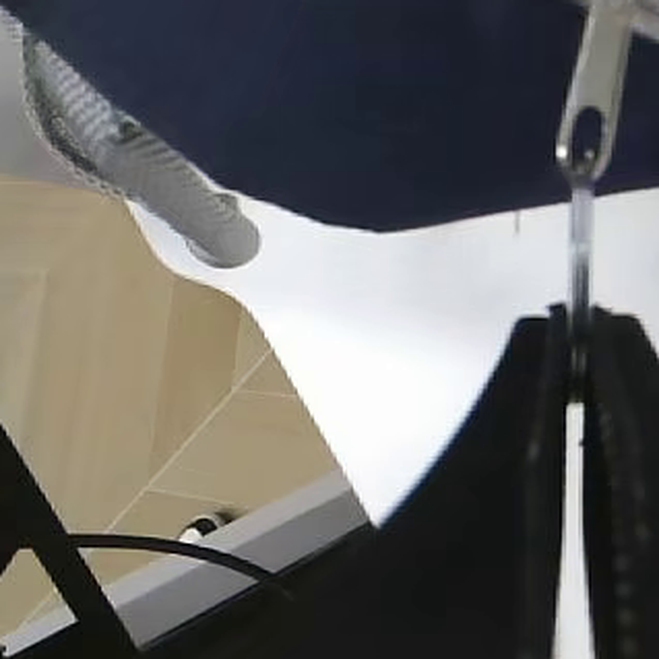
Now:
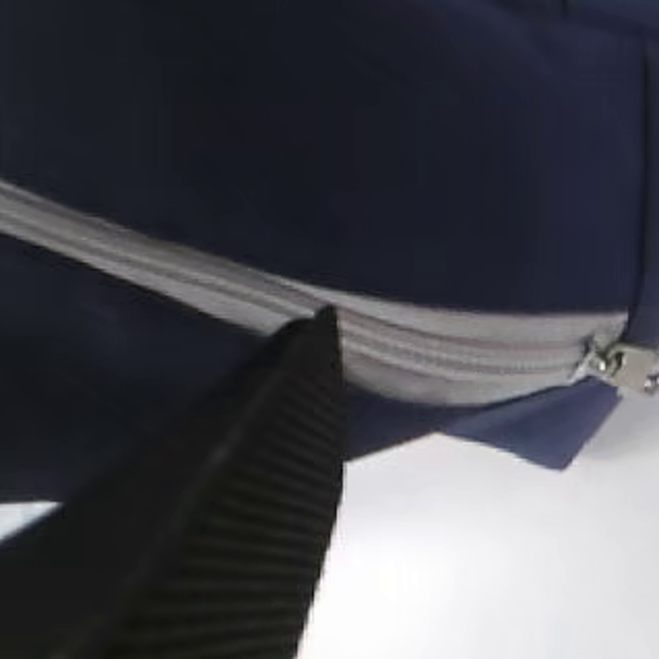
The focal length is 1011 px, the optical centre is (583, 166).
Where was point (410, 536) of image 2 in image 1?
hidden
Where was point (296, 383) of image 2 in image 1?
on the gripper
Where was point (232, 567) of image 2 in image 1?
on the gripper
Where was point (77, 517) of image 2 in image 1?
on the gripper
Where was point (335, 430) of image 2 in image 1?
on the gripper
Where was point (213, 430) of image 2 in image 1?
on the gripper
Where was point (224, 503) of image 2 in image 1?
on the gripper
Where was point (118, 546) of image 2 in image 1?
on the gripper
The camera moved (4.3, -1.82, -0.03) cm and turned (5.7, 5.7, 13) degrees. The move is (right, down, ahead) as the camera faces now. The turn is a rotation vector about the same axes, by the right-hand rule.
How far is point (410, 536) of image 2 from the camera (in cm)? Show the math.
Match in image 1: hidden, so can't triangulate
Depth by eye ≈ 31.3 cm
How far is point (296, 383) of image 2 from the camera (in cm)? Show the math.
Match in image 1: it moves with the camera, so can't triangulate
Depth by eye ≈ 10.1 cm
